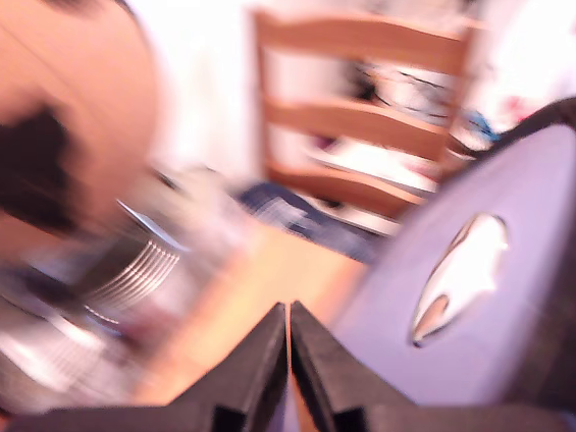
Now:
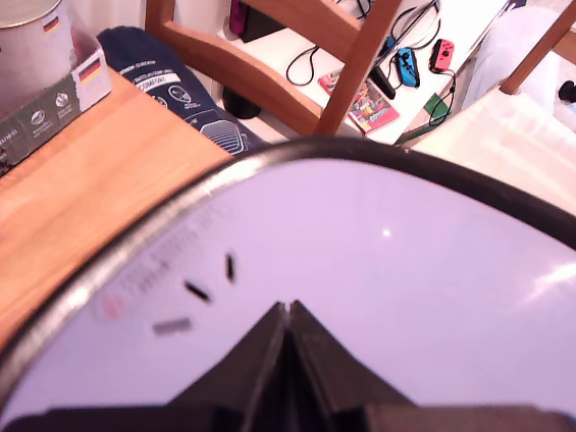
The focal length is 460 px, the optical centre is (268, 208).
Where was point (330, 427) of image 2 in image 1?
on the gripper
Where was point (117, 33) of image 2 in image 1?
[245, 187]
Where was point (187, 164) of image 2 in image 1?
[330, 280]
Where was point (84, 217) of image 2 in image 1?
hidden
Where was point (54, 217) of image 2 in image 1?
hidden
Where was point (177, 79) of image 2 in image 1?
[298, 211]
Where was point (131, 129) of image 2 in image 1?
[280, 263]
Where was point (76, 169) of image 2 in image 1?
[250, 304]
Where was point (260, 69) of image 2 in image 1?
[362, 183]
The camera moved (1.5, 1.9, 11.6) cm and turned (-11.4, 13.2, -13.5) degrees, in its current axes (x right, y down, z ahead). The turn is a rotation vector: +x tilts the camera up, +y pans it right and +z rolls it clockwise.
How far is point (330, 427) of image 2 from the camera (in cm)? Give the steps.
Match in image 1: it moves with the camera, so can't triangulate
Depth by eye ≈ 7.5 cm
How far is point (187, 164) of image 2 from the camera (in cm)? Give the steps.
Match in image 1: (330, 280)
Lens distortion: small
Without the rotation = (330, 280) rotated by (11.4, -13.2, 13.5) degrees = (216, 188)
Disparity in x = 216 − 187 = 29 px
Pixels from centre = 216 − 268 = -52 px
Depth = (focal length × move right − pixels from centre × move ahead) / disparity = (460 × 1.5 − (-52) × 11.6) / 29 = (690 − (-603.2)) / 29 = 1293.2 / 29 = 44.6 cm
